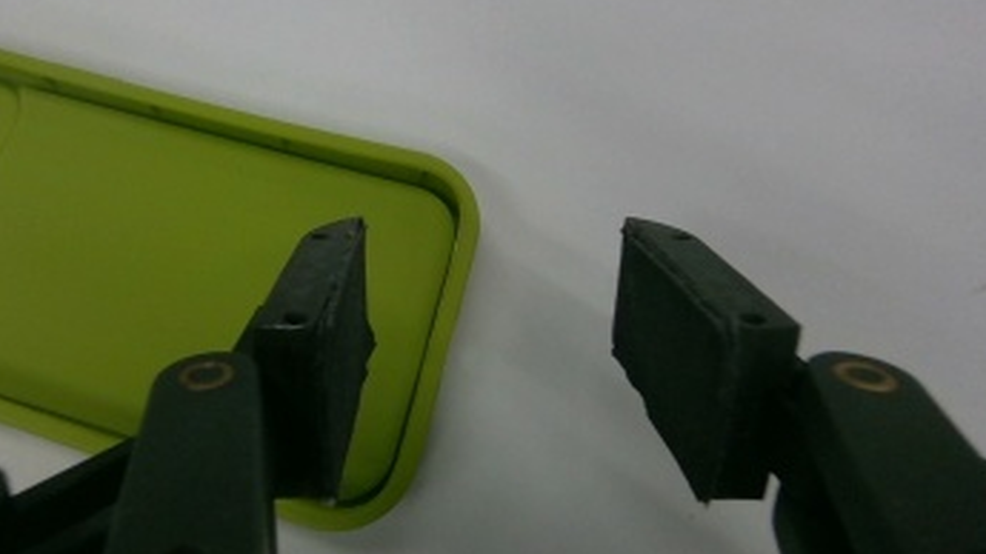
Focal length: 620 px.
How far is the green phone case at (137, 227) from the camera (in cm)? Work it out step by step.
Actual size ≈ 8.0 cm
Edge pixels: (83, 445), (170, 96)
Apparent size = √((170 − 83)² + (445 − 96)²) = 360 px
Depth = focal length × actual size / apparent size = 620 × 8.0 / 360 = 13.8 cm
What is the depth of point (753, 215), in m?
0.141
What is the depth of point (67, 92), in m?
0.153
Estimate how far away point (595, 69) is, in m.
0.153
